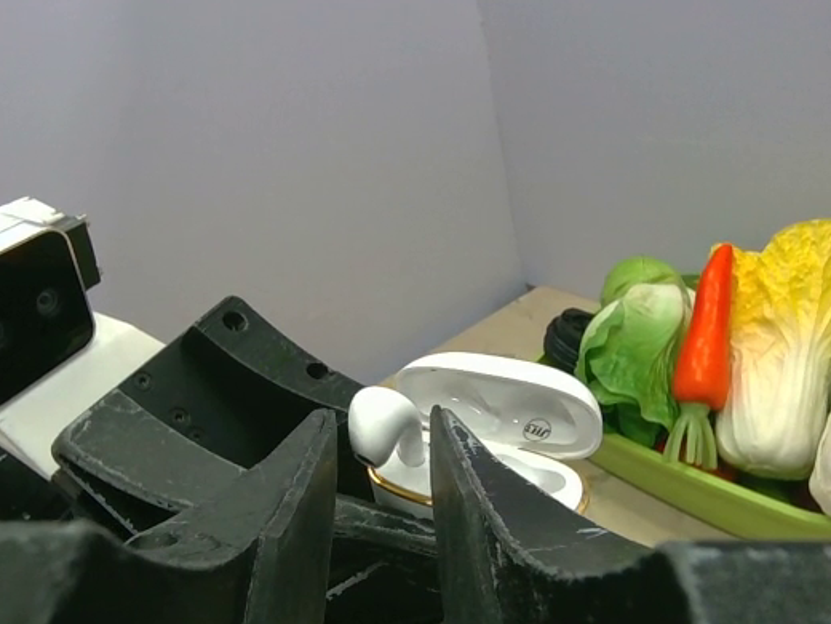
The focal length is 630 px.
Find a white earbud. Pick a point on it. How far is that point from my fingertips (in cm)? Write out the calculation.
Where the fingertips would meet: at (380, 421), depth: about 14.9 cm
White earbud: at (382, 416), depth: about 14.5 cm
Ahead = object depth - fingertip depth = 14.5 - 14.9 = -0.4 cm
Right of the fingertips: about 0.1 cm
Down from the fingertips: about -0.2 cm
Total distance = sqrt(ahead^2 + right^2 + down^2) = sqrt((-0.4)^2 + 0.1^2 + (-0.2)^2) = 0.5 cm
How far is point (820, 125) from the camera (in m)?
0.559
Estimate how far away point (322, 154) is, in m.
0.776
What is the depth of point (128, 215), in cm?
67.9
